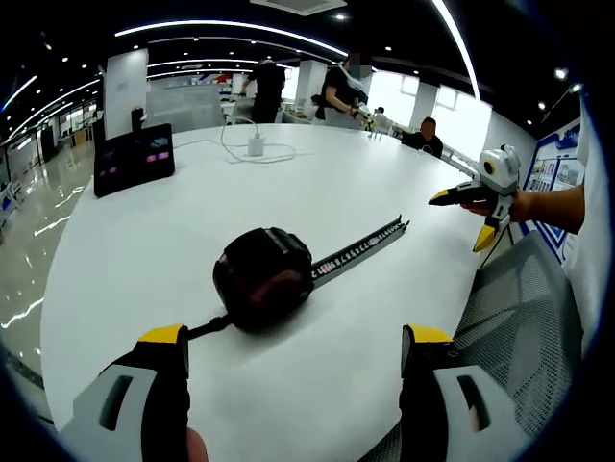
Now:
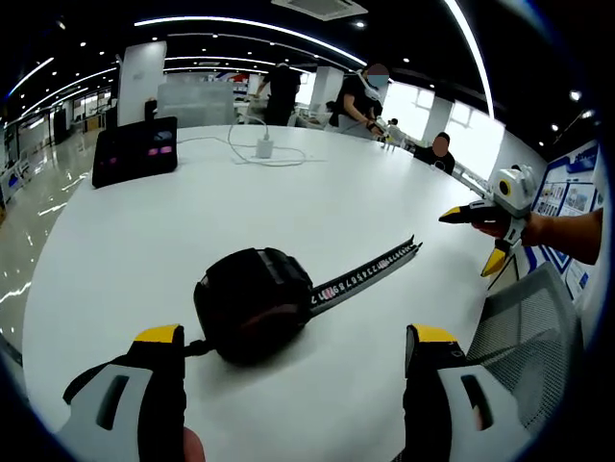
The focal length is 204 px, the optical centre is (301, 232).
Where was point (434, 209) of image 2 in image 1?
[423, 192]
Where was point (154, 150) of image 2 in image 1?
[152, 157]
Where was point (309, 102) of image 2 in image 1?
[294, 97]
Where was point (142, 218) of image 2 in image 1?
[149, 220]
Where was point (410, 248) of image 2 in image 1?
[399, 227]
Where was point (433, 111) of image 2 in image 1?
[419, 96]
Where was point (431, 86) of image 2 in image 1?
[415, 72]
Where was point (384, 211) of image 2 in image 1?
[373, 196]
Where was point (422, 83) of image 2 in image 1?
[406, 70]
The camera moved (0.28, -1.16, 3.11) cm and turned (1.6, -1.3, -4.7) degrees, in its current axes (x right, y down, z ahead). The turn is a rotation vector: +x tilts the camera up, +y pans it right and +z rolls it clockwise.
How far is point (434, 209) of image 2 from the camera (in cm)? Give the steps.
In image 1: (423, 192)
Lens distortion: too large to triangulate
Depth ≈ 53.7 cm
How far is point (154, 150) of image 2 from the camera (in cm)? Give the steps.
In image 1: (152, 157)
Lens distortion: too large to triangulate
Depth ≈ 34.3 cm
